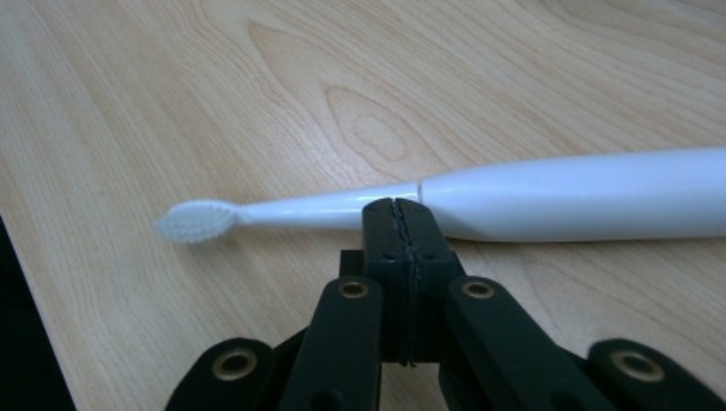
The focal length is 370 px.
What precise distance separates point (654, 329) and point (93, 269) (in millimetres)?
180

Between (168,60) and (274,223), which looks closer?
(274,223)

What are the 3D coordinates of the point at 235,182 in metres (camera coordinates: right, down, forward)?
(-0.047, -0.008, 0.139)

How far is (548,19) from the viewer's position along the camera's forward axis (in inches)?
5.94

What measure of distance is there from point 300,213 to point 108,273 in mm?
83

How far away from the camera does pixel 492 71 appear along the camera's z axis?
0.473 ft

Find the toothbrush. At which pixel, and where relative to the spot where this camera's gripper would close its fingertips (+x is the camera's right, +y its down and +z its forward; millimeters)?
(480, 201), offset (25, -8, -7)

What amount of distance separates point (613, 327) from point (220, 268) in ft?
0.399

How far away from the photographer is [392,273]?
76 mm

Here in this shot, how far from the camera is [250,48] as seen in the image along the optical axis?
6.51 inches

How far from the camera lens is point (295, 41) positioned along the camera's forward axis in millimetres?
163

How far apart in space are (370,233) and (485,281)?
27 mm

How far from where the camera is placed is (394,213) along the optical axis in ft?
0.301

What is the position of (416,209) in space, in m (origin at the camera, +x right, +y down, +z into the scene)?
(0.013, 0.001, 0.092)

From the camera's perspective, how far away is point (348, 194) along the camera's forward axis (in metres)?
0.098

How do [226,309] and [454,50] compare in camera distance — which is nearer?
[226,309]

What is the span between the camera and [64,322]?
12.5cm
